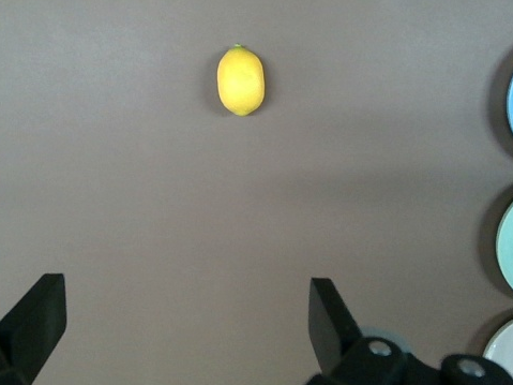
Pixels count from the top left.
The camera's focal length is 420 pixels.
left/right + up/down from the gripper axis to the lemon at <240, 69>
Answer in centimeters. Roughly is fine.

Right: 4 cm, up: 12 cm.

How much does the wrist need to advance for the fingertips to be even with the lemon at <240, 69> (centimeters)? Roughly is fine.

~37 cm.

